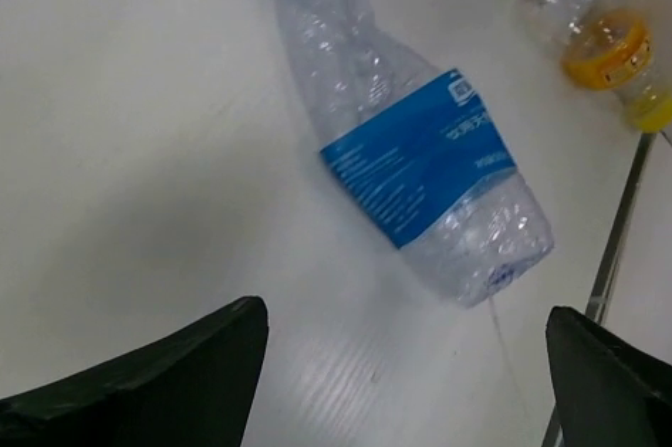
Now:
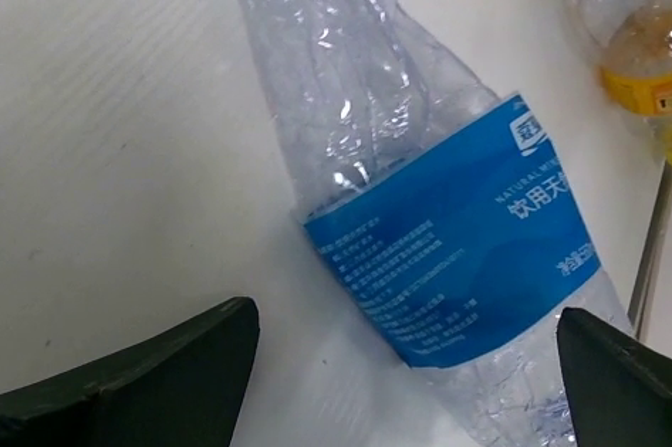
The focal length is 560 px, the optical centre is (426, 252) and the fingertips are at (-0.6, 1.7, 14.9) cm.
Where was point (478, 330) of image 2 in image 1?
[426, 205]
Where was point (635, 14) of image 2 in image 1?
[578, 17]
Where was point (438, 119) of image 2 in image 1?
[401, 88]
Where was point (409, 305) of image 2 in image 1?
[384, 194]
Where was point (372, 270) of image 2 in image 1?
[362, 175]
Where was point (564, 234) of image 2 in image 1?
[482, 146]
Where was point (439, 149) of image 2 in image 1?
[400, 103]
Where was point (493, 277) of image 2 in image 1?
[435, 172]
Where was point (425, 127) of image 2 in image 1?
[392, 92]
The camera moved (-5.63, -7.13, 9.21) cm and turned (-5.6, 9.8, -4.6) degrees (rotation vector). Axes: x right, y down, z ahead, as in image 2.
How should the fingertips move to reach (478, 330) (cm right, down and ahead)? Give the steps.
Match in image 1: (426, 205)
Lens distortion: small
Corrected for the turn = (426, 205) rotated by (5.6, -9.8, 4.6) degrees = (335, 144)
Shift in y = 144 - 330 = -186 px
Pixels from centre = 144 - 252 = -108 px
Depth = (focal length · move down - pixels from centre · move ahead) / shift = (560 · (-7.13) - (-108) · 9.21) / (-186) = (-3992.8 - (-994.68)) / (-186) = -2998.12 / (-186) = 16.1 cm
Right of the camera = (x - centre x) · depth / focal length = (478 - 426) · 16.1 / 560 = 1.5 cm
Down from the camera = (y - centre y) · depth / focal length = (330 - 252) · 16.1 / 560 = 2.2 cm
Offset = (right, down, depth) - fingertips = (1.5, 2.2, 16.1) - (-0.6, 1.7, 14.9) = (2.1, 0.5, 1.2) cm
Between the fingers? maybe
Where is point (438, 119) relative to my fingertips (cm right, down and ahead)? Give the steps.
Match in image 1: (401, 88)
Lens distortion: small
Corrected for the turn = (401, 88) rotated by (5.6, -9.8, 4.6) degrees = (317, 17)
Shift in x = 317 - 438 = -121 px
Pixels from centre = 317 - 426 = -109 px
Depth = (focal length · move right - pixels from centre · move ahead) / shift = (560 · (-5.63) - (-109) · 9.21) / (-121) = (-3152.8 - (-1003.89)) / (-121) = -2148.91 / (-121) = 17.8 cm
Right of the camera = (x - centre x) · depth / focal length = (438 - 426) · 17.8 / 560 = 0.4 cm
Down from the camera = (y - centre y) · depth / focal length = (119 - 252) · 17.8 / 560 = -4.2 cm
Offset = (right, down, depth) - fingertips = (0.4, -4.2, 17.8) - (-0.6, 1.7, 14.9) = (1.0, -5.9, 2.9) cm
Between the fingers? no
